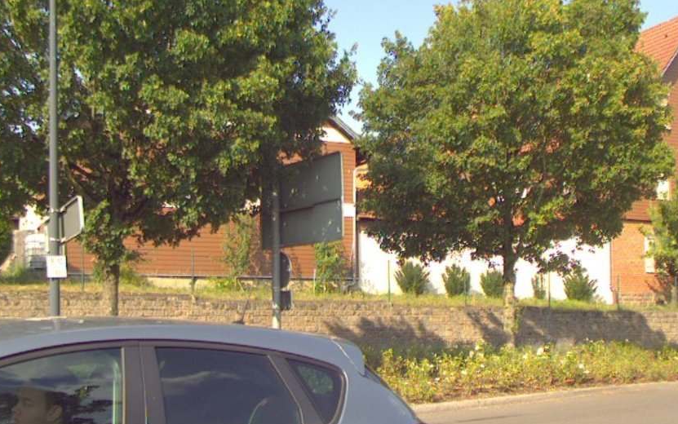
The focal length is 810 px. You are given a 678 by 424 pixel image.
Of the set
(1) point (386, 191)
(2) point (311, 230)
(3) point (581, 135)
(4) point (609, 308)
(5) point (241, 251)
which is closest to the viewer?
(2) point (311, 230)

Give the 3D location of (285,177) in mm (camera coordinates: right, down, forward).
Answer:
(-877, -524, 13141)

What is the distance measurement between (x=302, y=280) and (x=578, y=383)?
43.4 feet

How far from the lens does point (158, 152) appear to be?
12.9m

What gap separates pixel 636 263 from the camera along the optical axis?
34645 mm

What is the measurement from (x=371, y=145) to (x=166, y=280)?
9.18 m

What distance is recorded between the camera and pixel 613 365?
61.0 ft

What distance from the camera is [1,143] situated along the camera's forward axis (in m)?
11.4

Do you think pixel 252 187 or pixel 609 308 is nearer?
pixel 252 187

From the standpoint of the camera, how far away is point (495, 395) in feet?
45.6

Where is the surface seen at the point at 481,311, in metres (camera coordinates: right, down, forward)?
(4.70, 3.19, 27.05)

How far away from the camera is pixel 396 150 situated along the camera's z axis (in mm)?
20120

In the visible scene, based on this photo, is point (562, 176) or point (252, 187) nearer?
point (252, 187)

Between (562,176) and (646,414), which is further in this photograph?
(562,176)

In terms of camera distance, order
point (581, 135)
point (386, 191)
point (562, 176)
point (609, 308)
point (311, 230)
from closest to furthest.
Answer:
point (311, 230) < point (581, 135) < point (562, 176) < point (386, 191) < point (609, 308)

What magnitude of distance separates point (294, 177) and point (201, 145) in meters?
2.24

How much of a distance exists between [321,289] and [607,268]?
13304 millimetres

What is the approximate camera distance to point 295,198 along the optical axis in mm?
14293

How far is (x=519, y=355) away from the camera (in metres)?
17.1

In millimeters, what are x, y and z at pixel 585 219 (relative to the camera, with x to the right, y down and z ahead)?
(6156, 233, 21031)

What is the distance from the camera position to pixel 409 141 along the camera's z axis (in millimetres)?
17748

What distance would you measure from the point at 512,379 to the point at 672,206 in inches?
486

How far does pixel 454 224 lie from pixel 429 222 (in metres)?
0.54
